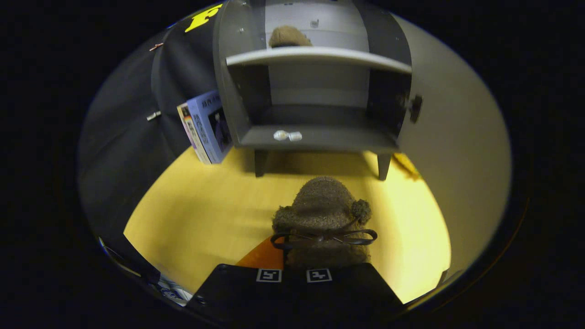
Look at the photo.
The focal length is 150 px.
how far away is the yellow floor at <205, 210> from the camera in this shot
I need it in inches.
Around 11.4 inches.
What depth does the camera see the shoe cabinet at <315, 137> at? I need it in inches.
It's about 11.0 inches away.
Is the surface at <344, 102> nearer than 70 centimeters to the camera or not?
Yes.
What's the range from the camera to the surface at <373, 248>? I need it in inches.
It's roughly 8.2 inches from the lens.
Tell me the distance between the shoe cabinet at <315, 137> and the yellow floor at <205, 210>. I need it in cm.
About 30.4 centimeters, straight-line.
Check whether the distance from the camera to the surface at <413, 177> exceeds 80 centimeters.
No.
